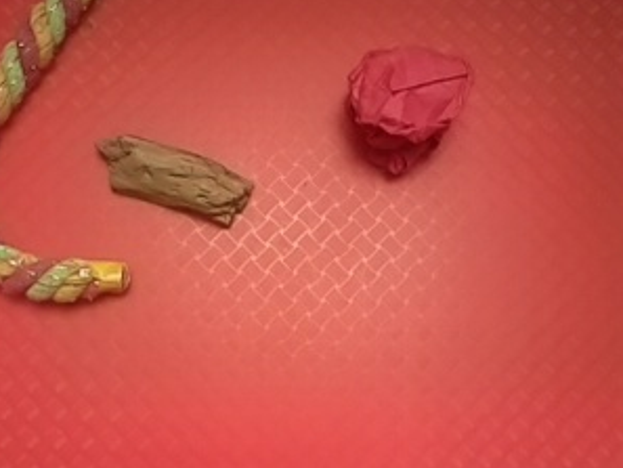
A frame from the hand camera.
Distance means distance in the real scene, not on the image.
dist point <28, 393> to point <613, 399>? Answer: around 24.2 cm
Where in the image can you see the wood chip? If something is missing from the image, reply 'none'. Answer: <175, 179>
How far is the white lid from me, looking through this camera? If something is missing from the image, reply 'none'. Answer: none
